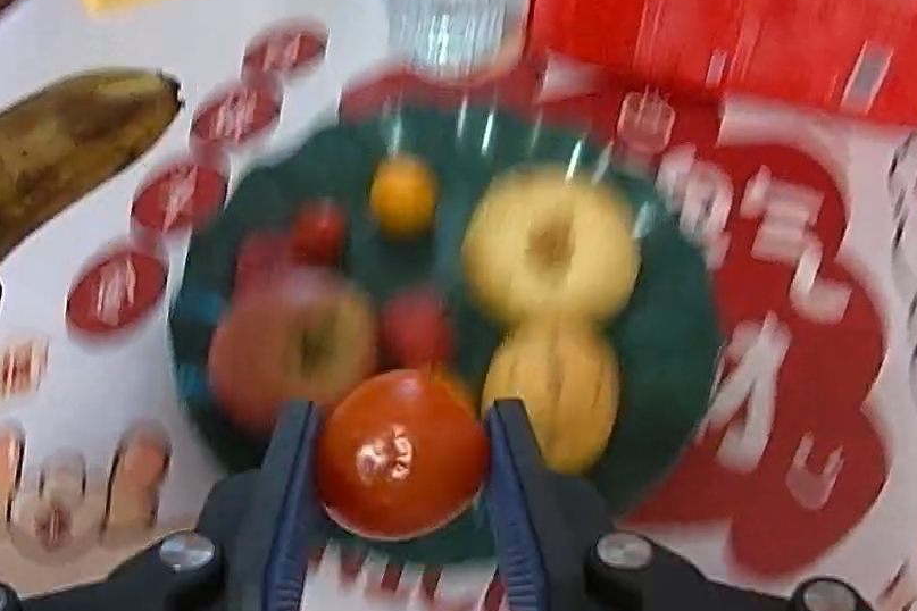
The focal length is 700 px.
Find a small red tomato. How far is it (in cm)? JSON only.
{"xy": [401, 452], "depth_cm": 10.8}
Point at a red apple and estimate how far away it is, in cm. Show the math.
Pixel: (300, 335)
Edge pixels: (221, 409), (356, 289)
Apparent size = sqrt((356 - 221)^2 + (409 - 289)^2) = 181 px
True size: about 6.9 cm
Depth = focal length * true size / apparent size = 700 * 6.9 / 181 = 26.7 cm
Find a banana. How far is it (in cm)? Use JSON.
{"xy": [73, 135], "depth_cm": 15.3}
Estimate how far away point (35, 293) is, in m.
0.340
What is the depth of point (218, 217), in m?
0.331
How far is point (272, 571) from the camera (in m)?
0.076
